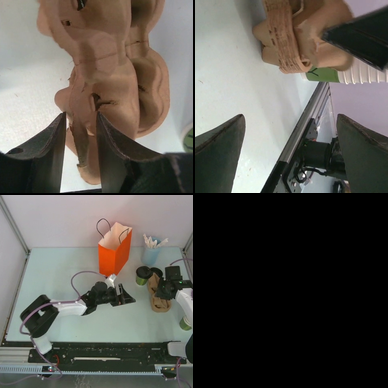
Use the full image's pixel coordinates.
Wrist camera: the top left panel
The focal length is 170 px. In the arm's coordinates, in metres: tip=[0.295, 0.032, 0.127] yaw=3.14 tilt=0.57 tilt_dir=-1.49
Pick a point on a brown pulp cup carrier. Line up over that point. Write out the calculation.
Brown pulp cup carrier: pixel (111, 60)
Where the gripper would land: (80, 116)
Error right in the picture ≈ 0.025 m
Error up in the picture ≈ 0.046 m
Picture right, in the arm's axes = (cos(yaw), sin(yaw)) = (cos(3.14), sin(3.14)) = (-1.000, 0.002)
Picture up, in the arm's axes = (-sin(yaw), cos(yaw)) = (-0.002, -1.000)
Move = error right × picture right + error up × picture up = 0.025 × (-1.000, 0.002) + 0.046 × (-0.002, -1.000) = (-0.025, -0.046) m
New position = tip + move = (0.295, 0.032) + (-0.025, -0.046) = (0.270, -0.014) m
Length of the move = √((-0.025)² + (-0.046)²) = 0.052 m
Lined up before moving (within 0.02 m)? 0.052 ≥ 0.02, so no
